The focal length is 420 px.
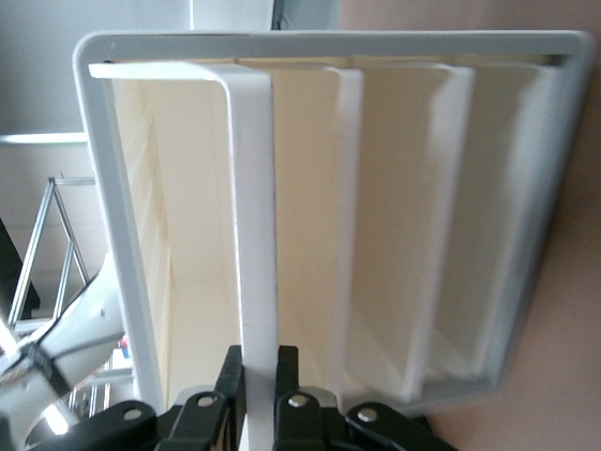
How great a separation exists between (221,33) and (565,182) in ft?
0.80

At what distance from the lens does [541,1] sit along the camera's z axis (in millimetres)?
297

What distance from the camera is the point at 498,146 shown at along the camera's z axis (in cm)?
30.0

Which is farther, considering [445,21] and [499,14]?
[445,21]

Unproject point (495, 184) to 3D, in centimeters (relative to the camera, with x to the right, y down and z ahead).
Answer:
(14.4, -3.0, 31.0)

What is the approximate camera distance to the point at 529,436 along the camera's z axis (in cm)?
33.1

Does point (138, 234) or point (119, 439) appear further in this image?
point (138, 234)

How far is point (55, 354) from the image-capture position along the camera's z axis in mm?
467

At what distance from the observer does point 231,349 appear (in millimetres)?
156

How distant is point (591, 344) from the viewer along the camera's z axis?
0.28m

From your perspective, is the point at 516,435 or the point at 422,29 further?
the point at 422,29

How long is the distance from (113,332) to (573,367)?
458 mm

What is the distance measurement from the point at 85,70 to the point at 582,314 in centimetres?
32.9

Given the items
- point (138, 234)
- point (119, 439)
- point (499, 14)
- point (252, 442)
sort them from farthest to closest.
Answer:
point (499, 14)
point (138, 234)
point (252, 442)
point (119, 439)

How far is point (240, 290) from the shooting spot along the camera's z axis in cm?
13.4

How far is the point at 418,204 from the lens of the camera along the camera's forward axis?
293 mm

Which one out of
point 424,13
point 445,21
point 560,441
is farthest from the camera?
point 424,13

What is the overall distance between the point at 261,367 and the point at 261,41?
151 mm

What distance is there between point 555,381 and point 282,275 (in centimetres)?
24.0

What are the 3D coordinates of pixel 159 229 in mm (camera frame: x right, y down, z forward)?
(-115, 4, 335)

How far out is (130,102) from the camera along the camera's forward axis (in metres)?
0.24

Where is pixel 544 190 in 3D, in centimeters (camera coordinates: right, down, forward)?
(16.9, -2.4, 29.1)

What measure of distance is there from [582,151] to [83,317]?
0.51 metres
